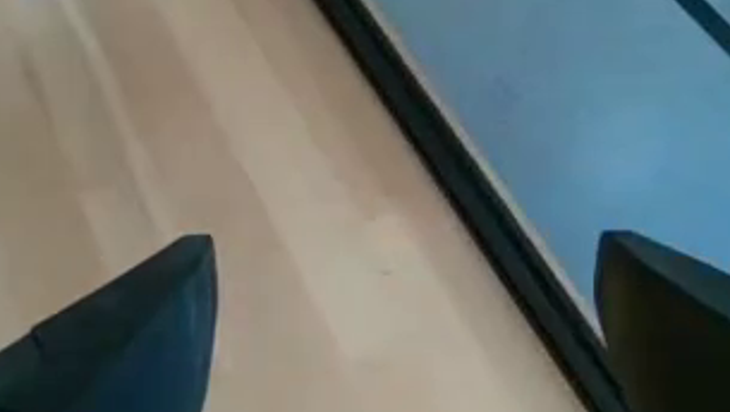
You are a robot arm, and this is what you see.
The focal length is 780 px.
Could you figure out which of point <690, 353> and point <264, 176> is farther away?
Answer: point <264, 176>
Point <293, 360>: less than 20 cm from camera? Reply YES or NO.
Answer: NO
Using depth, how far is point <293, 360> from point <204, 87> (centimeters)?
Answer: roughly 18.3 cm
